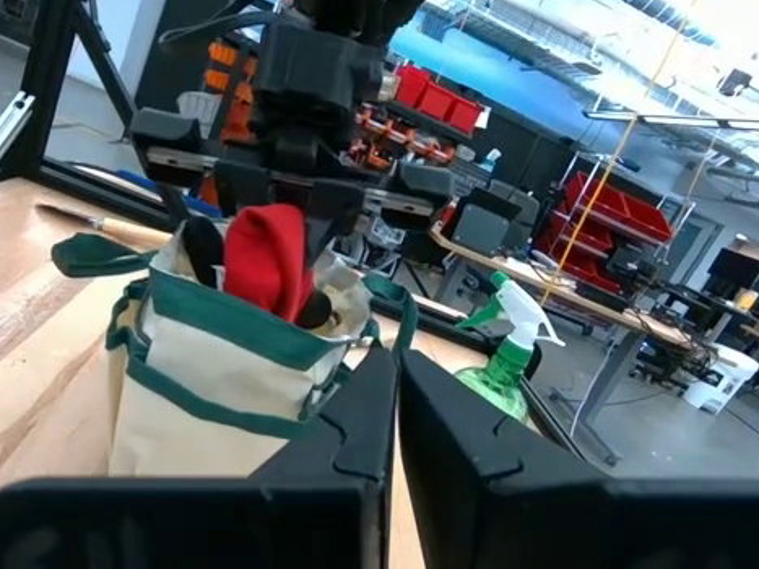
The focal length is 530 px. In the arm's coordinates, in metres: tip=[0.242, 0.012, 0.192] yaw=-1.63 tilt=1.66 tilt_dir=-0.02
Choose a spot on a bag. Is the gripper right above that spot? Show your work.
Bag: at (242, 374)
Going straight down, the gripper lands: below the picture
Error right in the picture ≈ -0.030 m
Error up in the picture ≈ 0.124 m
Picture right, in the arm's axes = (cos(yaw), sin(yaw)) = (cos(-1.63), sin(-1.63)) = (-0.059, -0.998)
Picture up, in the arm's axes = (-sin(yaw), cos(yaw)) = (0.998, -0.059)
Move = error right × picture right + error up × picture up = -0.030 × (-0.059, -0.998) + 0.124 × (0.998, -0.059) = (0.126, 0.023) m
Goal = tip + move = (0.242, 0.012) + (0.126, 0.023) = (0.368, 0.035) m
Length of the move = √(0.126² + 0.023²) = 0.128 m
Lined up (within 0.02 m)? 0.128 ≥ 0.02, so no
